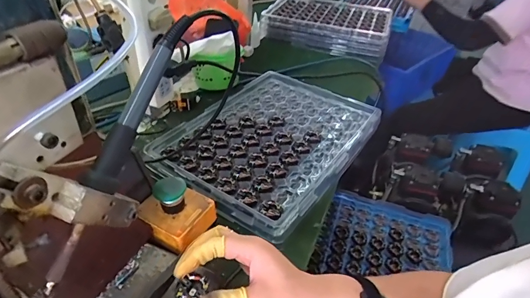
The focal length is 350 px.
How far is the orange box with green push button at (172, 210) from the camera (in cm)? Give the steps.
Endpoints: (153, 186), (210, 226)
Real size ≈ 8.7 cm
Size in pixels = √((210 − 153)² + (226 − 186)²) = 70 px
Distance = focal length × real size ÷ size in pixels = 350 × 8.7 ÷ 70 = 43.5 cm
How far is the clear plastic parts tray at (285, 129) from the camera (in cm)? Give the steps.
Endpoints: (146, 144), (285, 238)
Real size ≈ 30.1 cm
Size in pixels = √((285 − 146)² + (238 − 144)²) = 168 px
Distance = focal length × real size ÷ size in pixels = 350 × 30.1 ÷ 168 = 62.7 cm
